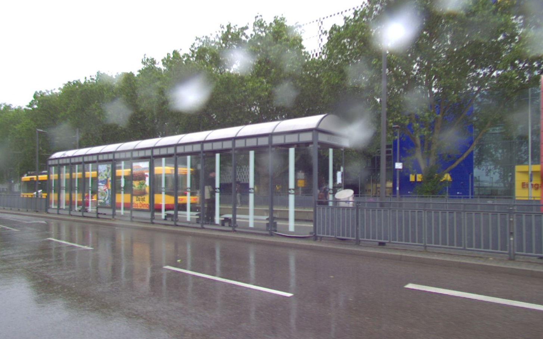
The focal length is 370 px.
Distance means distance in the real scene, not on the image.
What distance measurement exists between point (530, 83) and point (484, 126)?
18.6 ft

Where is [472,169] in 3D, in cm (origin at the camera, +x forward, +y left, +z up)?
(5145, -2714, -2)

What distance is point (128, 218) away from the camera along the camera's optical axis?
53.4 ft

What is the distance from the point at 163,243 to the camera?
1239 cm

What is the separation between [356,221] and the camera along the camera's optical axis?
8.22 metres

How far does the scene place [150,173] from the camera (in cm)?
1329

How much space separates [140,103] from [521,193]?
47.3 m

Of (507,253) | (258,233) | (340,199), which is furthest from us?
(258,233)

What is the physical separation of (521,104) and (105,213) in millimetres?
31366

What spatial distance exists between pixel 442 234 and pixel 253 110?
32989 mm

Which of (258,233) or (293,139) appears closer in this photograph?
(293,139)

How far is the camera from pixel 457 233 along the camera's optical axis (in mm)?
7069

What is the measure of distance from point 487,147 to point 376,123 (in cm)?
2721

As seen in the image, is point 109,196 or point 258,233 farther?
point 109,196

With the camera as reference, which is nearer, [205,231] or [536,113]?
[205,231]

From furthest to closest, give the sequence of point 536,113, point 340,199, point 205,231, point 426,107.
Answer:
point 536,113, point 426,107, point 205,231, point 340,199

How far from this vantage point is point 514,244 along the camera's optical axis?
6.53m

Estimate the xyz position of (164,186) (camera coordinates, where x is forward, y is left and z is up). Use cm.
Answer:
(1287, 377, -58)

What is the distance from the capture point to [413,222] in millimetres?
7629

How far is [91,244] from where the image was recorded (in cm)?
1663

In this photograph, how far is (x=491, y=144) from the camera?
5017 cm

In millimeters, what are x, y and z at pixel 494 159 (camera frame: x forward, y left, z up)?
(49995, -29163, 1256)

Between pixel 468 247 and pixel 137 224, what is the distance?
10.8m
